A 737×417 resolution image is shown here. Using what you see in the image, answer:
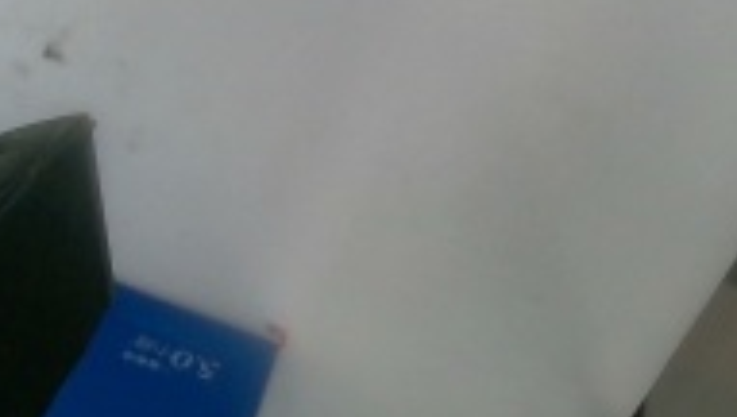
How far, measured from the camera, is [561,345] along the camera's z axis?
0.330 meters

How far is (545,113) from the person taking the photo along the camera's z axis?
0.941 feet

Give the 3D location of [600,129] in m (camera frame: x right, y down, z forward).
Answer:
(0.081, -0.028, 0.288)

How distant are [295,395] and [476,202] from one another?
11.4 centimetres

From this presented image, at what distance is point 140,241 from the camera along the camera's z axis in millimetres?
325

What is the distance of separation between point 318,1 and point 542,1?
0.244 feet

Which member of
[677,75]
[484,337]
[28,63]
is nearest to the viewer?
[677,75]

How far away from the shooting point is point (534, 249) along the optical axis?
0.312 metres

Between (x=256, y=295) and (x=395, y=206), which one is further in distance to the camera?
(x=256, y=295)

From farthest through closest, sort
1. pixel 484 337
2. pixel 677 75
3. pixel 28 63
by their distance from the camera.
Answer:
1. pixel 484 337
2. pixel 28 63
3. pixel 677 75

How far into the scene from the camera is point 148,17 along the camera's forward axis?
0.284 meters

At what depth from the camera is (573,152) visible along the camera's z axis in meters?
0.293

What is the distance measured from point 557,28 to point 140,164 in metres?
0.157

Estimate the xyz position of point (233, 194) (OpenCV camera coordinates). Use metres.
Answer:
(-0.049, -0.006, 0.313)

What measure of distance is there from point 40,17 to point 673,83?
218 millimetres

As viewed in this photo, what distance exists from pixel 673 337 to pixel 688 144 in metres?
0.080

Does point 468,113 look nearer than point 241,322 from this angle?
Yes

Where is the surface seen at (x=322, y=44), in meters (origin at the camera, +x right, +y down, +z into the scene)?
(-0.016, -0.056, 0.283)

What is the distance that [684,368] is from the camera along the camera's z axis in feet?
3.700

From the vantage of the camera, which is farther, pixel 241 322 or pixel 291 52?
pixel 241 322

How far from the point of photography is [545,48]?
0.276 m

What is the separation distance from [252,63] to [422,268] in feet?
0.325

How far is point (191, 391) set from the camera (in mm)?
301
